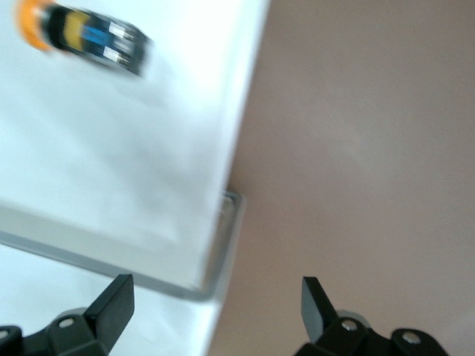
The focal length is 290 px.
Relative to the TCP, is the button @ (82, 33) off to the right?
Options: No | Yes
No

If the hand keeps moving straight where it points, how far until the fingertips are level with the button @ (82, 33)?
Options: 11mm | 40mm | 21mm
40mm

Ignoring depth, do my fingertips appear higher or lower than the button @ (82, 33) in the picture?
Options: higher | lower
lower

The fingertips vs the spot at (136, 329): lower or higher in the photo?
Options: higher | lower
higher

